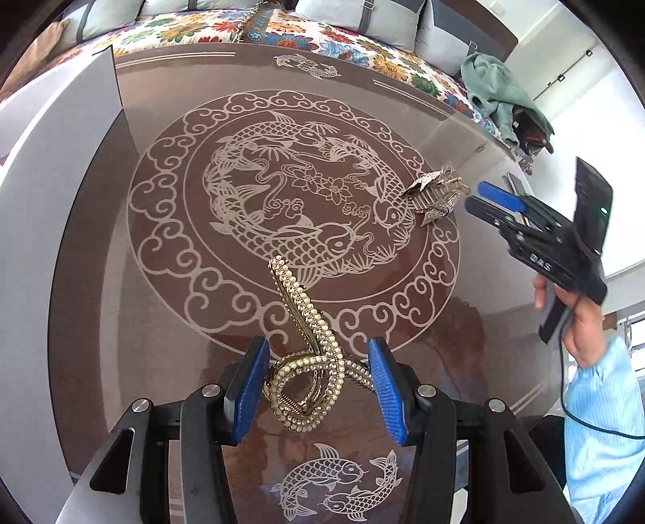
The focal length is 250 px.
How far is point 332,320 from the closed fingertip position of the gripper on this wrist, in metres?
0.064

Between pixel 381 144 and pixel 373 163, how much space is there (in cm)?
4.6

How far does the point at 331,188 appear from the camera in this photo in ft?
0.753

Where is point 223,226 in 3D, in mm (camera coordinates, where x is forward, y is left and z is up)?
(187, 74, 43)

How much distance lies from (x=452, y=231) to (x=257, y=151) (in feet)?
0.802

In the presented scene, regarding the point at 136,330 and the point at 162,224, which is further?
the point at 162,224

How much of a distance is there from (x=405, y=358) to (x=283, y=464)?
13.6 cm

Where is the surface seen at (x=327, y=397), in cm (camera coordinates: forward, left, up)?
(11.3, -0.6, -5.8)

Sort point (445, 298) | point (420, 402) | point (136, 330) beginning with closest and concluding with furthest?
point (420, 402), point (136, 330), point (445, 298)

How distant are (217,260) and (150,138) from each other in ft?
0.550

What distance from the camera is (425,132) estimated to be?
1.092 ft

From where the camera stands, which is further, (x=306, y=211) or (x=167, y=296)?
(x=306, y=211)

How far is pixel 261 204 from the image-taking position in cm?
20.3

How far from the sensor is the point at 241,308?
174 millimetres

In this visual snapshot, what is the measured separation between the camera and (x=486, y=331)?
247mm

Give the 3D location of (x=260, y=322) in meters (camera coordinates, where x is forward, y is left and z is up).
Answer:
(0.176, 0.040, -0.031)

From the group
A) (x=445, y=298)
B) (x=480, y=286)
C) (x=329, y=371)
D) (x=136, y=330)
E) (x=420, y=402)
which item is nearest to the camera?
(x=420, y=402)

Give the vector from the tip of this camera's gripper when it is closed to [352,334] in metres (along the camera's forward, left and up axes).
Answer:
(0.064, -0.030, -0.009)

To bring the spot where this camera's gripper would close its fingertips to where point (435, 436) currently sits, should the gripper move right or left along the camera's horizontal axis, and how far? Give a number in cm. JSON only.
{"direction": "right", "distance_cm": 3.5}

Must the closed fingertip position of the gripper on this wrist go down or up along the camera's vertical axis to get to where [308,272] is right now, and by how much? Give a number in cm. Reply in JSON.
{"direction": "up", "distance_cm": 4.1}

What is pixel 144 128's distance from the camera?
0.614ft

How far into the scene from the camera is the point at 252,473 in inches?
5.49

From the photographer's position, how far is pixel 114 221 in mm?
157

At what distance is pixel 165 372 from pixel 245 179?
172 millimetres

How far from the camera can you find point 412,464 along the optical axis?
0.574ft

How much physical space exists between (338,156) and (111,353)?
285 mm
